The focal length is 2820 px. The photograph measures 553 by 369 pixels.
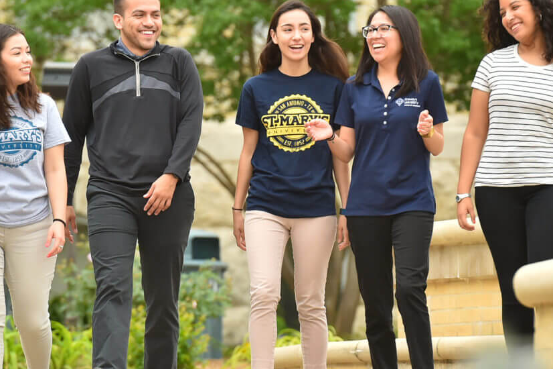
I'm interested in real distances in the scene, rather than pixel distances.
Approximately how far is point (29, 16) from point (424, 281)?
15.6 meters

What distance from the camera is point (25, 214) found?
520 inches

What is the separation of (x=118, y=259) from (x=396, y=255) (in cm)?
135

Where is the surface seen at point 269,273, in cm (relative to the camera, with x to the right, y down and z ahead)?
(-3, 41, 1299)

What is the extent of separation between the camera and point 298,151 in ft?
42.5

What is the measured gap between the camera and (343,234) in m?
13.4

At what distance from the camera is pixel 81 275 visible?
82.9 ft

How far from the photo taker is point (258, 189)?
13.1m

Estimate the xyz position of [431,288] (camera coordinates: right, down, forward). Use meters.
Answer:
(1.00, 0.67, 18.20)

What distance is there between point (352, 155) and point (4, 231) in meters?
1.68

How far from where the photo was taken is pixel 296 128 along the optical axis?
1298 centimetres

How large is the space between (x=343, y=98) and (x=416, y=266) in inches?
35.3

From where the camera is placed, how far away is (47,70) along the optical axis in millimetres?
28904

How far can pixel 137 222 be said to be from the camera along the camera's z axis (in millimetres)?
13292

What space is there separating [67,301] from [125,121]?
41.8 ft

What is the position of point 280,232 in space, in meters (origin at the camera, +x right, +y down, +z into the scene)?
(0.02, 0.22, 13.07)

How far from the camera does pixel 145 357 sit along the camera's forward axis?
524 inches

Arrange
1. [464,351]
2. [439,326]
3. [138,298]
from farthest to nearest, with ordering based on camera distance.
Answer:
[138,298] > [439,326] > [464,351]

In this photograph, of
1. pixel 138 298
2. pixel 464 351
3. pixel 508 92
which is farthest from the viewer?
pixel 138 298

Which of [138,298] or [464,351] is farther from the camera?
[138,298]

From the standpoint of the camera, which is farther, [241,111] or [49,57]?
[49,57]

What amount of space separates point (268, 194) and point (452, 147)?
20911 millimetres

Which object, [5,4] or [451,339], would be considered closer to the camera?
[451,339]
